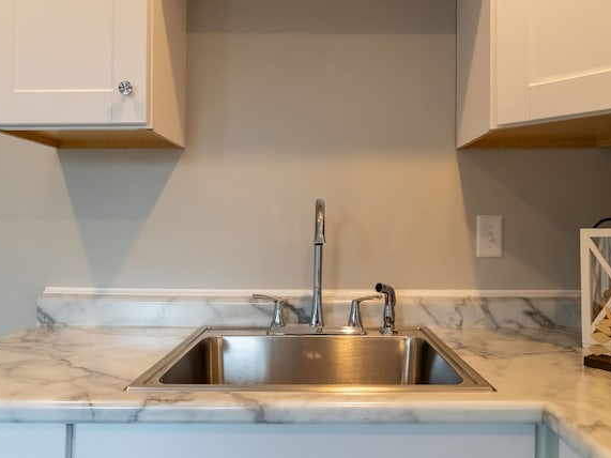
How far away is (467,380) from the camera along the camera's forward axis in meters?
0.83

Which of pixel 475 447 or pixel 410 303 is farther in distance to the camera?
pixel 410 303

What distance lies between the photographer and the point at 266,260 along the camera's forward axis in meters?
1.31

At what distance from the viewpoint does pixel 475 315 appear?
4.15ft

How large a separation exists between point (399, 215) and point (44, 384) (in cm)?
94

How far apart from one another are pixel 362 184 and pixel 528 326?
61 cm

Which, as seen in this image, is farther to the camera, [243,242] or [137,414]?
[243,242]

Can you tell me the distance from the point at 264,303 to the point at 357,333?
0.27m

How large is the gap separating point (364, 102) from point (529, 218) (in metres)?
0.58

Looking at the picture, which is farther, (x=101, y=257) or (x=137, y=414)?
(x=101, y=257)

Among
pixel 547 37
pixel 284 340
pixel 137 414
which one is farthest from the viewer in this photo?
pixel 284 340

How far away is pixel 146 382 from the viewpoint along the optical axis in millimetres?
814

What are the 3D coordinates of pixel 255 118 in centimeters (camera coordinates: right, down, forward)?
(-15, -32, 131)

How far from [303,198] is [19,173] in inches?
32.3

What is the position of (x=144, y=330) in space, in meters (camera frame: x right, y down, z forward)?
(-0.44, 0.27, 1.23)

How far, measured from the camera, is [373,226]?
1.31 metres

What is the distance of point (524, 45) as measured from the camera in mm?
960

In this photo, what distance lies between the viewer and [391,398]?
732 millimetres

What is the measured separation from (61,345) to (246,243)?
0.52 m

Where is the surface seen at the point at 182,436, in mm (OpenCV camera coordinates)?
(-200, 337, 738)

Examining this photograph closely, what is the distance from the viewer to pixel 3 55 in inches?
40.1

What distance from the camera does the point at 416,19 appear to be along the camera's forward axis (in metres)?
1.31

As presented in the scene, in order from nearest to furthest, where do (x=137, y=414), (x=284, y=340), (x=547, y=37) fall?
(x=137, y=414) → (x=547, y=37) → (x=284, y=340)
